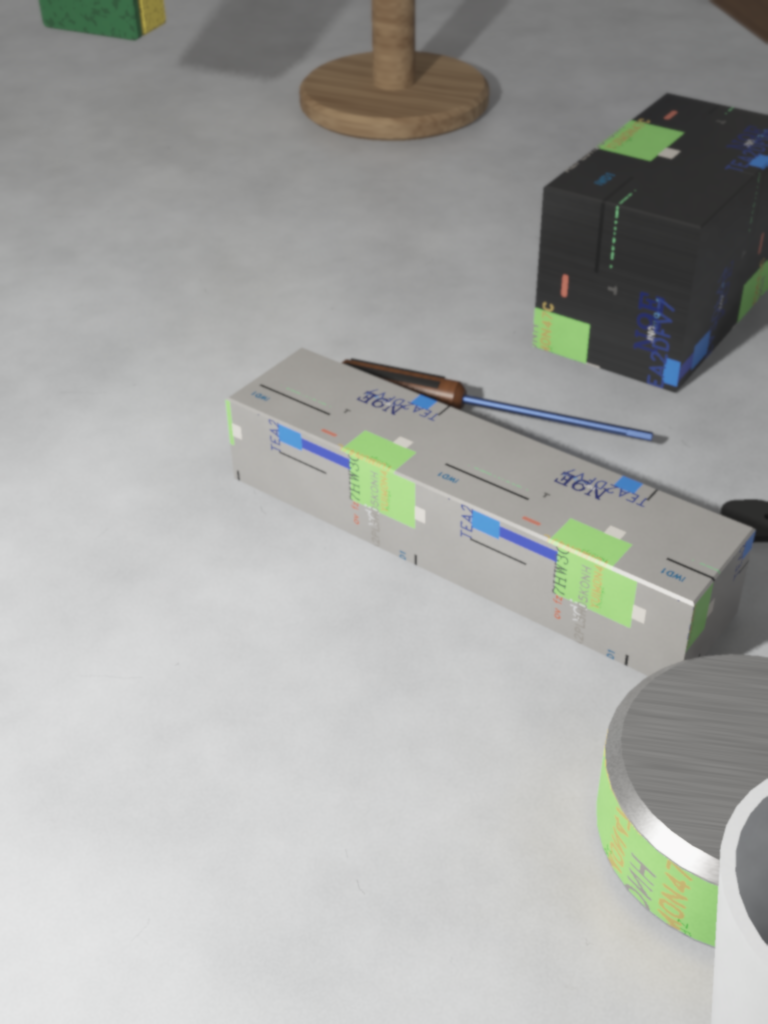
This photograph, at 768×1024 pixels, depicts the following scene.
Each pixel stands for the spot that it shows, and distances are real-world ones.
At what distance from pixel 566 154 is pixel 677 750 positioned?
47.1 centimetres

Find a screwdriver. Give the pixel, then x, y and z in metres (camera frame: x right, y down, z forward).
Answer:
(460,397), at (0.031, -0.047, 0.530)

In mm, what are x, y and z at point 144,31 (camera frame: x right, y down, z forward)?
(-116, -233, 624)

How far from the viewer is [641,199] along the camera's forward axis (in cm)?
51.8

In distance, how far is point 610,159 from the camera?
54.8 cm

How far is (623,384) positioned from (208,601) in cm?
21.2

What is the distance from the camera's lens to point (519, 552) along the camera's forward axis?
42.7 cm

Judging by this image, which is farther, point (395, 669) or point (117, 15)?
point (117, 15)

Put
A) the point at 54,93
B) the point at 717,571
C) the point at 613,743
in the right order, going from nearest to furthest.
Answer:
the point at 613,743 → the point at 717,571 → the point at 54,93

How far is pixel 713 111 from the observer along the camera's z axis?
58.6 centimetres

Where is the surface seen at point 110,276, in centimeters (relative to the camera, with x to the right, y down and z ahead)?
(-13.5, -11.6, 63.5)

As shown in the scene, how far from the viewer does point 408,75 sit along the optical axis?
77.7 centimetres

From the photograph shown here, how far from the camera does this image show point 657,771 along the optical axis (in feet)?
1.138

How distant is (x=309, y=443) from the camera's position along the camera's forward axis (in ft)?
1.526

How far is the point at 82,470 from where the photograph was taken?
1.681ft

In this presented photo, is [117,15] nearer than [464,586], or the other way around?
[464,586]

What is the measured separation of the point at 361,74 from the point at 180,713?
20.33 inches

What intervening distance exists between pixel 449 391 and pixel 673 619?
0.544 feet
